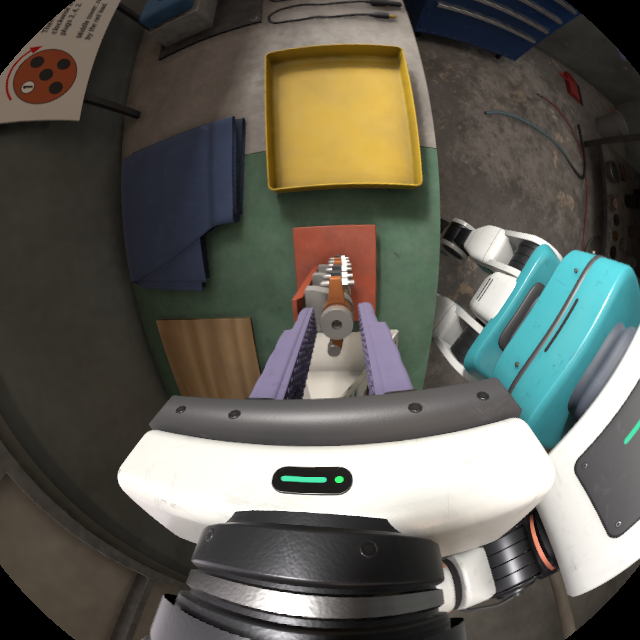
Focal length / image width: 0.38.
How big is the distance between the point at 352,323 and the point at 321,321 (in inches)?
0.99

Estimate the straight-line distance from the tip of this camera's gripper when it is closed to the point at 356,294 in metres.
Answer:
0.194

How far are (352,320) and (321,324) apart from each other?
25 mm

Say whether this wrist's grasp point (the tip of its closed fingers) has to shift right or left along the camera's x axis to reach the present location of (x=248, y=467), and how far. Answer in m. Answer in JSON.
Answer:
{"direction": "left", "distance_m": 0.033}

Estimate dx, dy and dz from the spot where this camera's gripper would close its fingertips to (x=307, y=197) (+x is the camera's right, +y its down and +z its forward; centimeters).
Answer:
(-3.5, -19.5, 14.8)

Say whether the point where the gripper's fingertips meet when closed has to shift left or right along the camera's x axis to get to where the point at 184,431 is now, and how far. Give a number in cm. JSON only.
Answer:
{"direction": "left", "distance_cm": 6.0}

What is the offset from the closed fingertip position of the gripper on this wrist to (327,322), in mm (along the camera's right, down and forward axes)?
(-9, 3, -12)

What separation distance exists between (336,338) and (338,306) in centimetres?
2.7

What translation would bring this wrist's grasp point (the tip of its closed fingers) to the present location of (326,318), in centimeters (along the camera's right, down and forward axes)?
(-1.0, 0.0, -1.3)

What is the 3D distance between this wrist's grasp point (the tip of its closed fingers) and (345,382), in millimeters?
252

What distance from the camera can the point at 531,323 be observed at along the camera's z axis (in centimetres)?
24.4

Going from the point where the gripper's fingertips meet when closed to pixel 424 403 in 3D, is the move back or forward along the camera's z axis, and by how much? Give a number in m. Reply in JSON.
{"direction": "back", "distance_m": 0.140}

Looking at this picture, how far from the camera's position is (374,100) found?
0.276 metres

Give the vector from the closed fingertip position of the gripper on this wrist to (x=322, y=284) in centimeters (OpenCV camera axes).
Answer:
(-1.3, -2.9, 0.2)

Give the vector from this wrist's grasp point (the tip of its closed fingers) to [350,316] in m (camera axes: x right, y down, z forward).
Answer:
(0.010, -0.001, -0.015)

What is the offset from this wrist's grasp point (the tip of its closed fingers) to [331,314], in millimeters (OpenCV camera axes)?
(-6, -3, -14)

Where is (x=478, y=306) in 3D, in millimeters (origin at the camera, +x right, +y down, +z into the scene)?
(351, -30, 459)

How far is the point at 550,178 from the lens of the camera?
33.59 inches

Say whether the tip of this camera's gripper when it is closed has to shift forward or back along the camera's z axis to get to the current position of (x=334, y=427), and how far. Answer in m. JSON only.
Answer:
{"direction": "back", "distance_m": 0.143}

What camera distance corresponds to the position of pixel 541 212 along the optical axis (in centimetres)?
95.7
